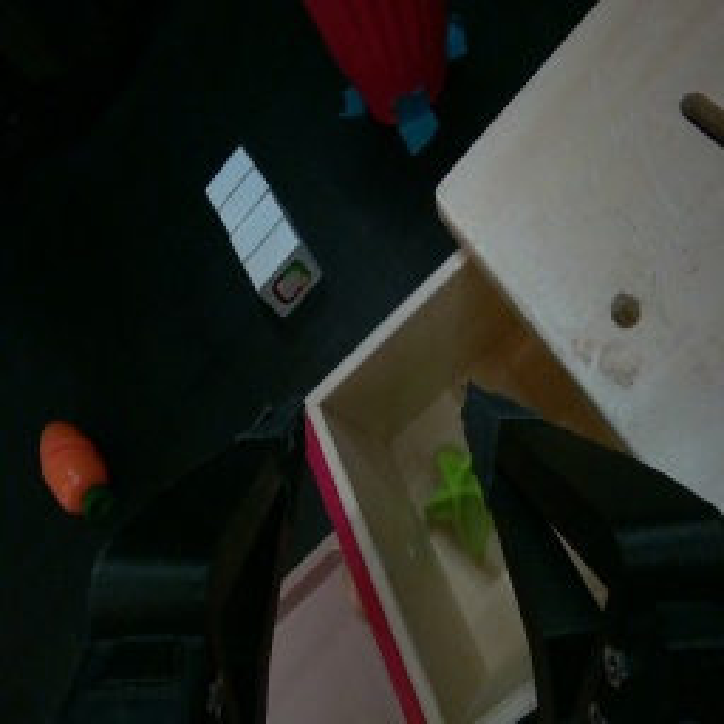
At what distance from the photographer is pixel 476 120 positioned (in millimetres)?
290

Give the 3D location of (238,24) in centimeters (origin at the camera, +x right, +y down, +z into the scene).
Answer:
(-11.4, -22.9, 40.0)

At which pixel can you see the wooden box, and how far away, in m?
(581, 171), 0.151 m

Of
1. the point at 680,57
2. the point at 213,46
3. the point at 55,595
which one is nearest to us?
the point at 680,57

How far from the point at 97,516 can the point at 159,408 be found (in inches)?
2.95

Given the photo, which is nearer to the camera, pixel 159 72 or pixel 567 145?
pixel 567 145

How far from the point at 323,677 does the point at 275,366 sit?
5.81 inches

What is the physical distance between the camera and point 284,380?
301mm

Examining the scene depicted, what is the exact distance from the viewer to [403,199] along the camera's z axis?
0.297 m

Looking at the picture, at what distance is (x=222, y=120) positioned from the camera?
37.9 cm

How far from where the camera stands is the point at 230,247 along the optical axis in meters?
0.344

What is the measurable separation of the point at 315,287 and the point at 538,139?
0.583 ft

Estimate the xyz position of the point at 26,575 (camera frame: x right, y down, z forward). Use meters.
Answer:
(-0.263, 0.126, 0.343)

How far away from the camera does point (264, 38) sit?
15.09 inches

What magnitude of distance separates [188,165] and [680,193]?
361 mm

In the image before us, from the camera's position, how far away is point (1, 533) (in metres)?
0.364

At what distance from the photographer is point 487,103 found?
0.290m

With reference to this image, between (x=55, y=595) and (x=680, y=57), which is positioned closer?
(x=680, y=57)
